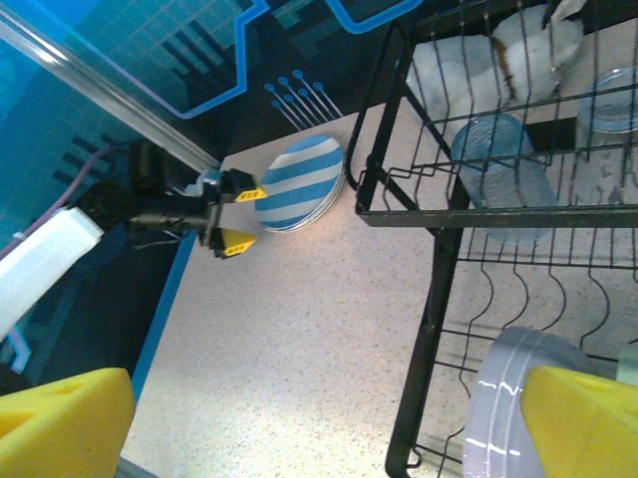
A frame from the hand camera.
Q1. With 370 mm more along my pointing direction, would I still be short of the rack seen at (568,284)? Reply YES or NO.
A1. NO.

Q2. Should the end effector go left or right so it's aligned with the rack seen at (568,284)? Tell me briefly.
A2. Right, as far as I can tell.

